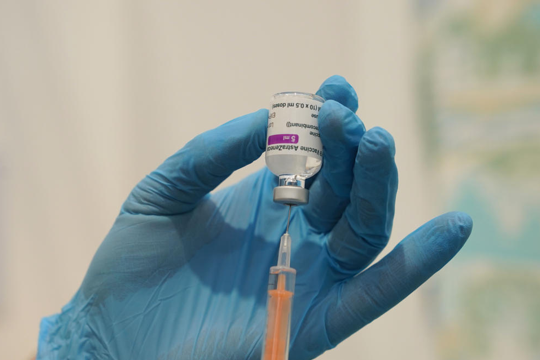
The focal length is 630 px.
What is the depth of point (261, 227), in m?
0.311
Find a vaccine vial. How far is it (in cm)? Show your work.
Pixel: (293, 143)
Opposite edges: (291, 205), (295, 92)
Apparent span = sqrt((295 - 291)**2 + (205 - 92)**2) = 113 px
True span ~ 4.5 cm
Depth = focal length * true span / apparent span = 630 * 4.5 / 113 = 25.1 cm
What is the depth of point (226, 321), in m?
0.293
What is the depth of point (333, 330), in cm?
28.1
